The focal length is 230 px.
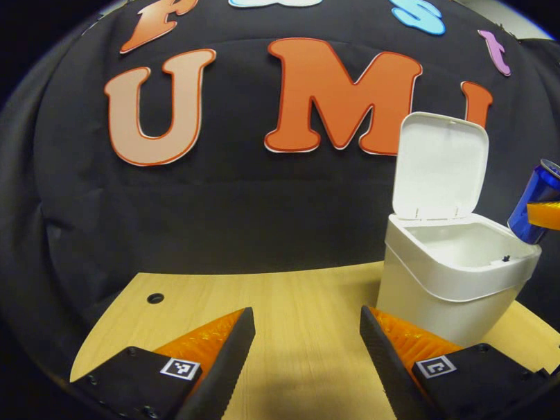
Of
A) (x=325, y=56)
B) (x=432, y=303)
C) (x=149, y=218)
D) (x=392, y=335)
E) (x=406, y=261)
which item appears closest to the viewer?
(x=392, y=335)

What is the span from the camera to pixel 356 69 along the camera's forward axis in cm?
37.8

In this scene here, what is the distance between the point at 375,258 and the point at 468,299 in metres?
0.46

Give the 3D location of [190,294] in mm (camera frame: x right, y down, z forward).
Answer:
(-250, 256, 528)

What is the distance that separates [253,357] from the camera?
33.6 centimetres

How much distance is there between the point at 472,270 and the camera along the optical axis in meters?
0.15

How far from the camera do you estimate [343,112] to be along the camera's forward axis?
16.69 inches

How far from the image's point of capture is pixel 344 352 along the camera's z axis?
0.34 metres

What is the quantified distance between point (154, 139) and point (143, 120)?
0.201ft

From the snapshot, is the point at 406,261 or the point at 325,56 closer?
the point at 406,261

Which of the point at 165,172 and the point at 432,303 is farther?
the point at 165,172

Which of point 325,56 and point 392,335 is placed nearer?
point 392,335

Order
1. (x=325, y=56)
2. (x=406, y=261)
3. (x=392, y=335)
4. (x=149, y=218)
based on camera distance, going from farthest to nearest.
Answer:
(x=149, y=218) > (x=325, y=56) > (x=406, y=261) > (x=392, y=335)

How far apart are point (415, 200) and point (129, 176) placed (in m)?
0.61

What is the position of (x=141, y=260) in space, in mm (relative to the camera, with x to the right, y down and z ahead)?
(-417, 161, 551)

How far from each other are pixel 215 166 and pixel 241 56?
0.28m

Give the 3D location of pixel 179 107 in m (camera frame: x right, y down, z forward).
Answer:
(-0.216, -0.242, 0.387)

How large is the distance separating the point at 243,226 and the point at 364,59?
0.54 m

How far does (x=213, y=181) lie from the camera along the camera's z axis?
0.47 meters

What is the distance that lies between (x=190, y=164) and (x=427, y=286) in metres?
0.49

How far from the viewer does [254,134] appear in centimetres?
43.5

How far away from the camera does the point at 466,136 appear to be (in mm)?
255

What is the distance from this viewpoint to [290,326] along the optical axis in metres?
0.42
